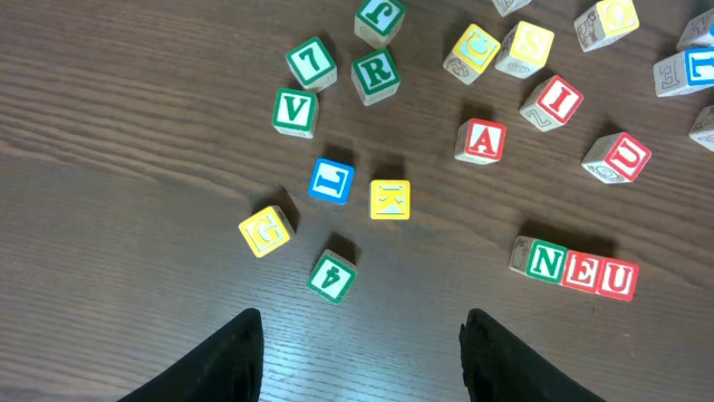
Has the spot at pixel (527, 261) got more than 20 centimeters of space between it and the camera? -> Yes
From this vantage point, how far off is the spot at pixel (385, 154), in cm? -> 30.9 centimeters
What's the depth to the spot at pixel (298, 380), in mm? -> 306 millimeters
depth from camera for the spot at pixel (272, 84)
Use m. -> 0.306 meters
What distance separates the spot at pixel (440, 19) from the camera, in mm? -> 312 millimeters
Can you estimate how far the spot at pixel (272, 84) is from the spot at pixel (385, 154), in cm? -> 11.2 centimeters
